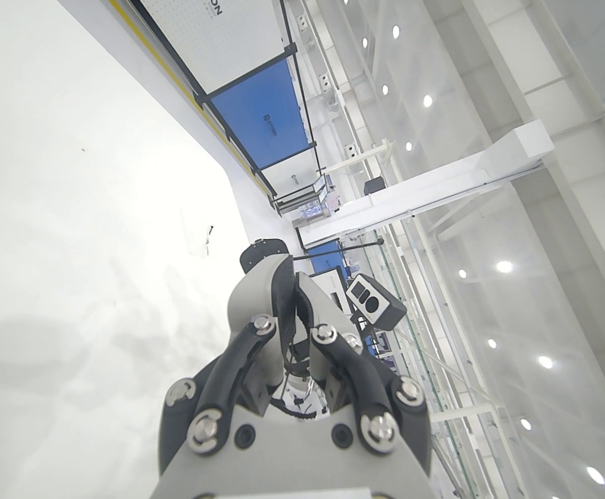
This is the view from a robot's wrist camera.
I'd like to know which is nearer the camera: the point at 489,87 or the point at 408,20. -> point at 489,87
I'd like to know which is nearer the camera: the point at 519,245 or the point at 69,48. -> point at 69,48
I'd like to know which is nearer the camera: the point at 550,271 or the point at 327,316. -> point at 327,316
Tell me the distance from the viewpoint to the point at 491,310. [feet] Just the number. -> 11.0
From the point at 327,316, how far is the point at 550,271 in feet? Just the number. -> 11.4
Give an estimate of the distance between the point at 69,48 and the point at 491,310. [feet] Just the number. -> 14.5
